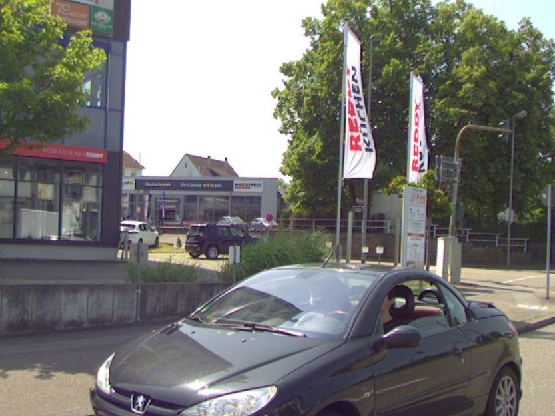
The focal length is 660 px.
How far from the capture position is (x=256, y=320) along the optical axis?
15.0 feet

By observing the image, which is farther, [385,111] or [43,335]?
[385,111]

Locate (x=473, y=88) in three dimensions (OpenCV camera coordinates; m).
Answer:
(12.72, -7.59, 47.87)

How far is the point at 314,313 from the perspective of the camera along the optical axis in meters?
6.08

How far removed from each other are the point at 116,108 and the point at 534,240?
38.7 meters

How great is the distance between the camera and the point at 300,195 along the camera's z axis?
6348cm

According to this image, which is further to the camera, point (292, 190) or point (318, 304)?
point (292, 190)

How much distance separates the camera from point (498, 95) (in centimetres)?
4921

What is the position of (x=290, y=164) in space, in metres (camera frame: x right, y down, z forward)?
(0.75, -3.12, 51.41)

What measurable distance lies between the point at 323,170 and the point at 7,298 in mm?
42285

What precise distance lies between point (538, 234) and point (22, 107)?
159 ft

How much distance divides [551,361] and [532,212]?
53887mm

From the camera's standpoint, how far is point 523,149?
50136 mm

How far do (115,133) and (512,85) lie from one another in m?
35.6

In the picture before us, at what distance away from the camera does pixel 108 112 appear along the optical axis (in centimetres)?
2190

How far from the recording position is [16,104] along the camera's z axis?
28.8 feet

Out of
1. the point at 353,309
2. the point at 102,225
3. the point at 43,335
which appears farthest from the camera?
the point at 102,225

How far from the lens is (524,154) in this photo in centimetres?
5045

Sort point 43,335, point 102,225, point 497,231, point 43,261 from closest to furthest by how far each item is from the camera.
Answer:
point 43,335
point 43,261
point 102,225
point 497,231

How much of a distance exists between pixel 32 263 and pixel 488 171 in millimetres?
37782

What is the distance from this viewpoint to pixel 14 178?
65.2ft

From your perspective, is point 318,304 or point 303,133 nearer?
point 318,304

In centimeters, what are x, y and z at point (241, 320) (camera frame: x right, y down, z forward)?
(-26, 76, 460)
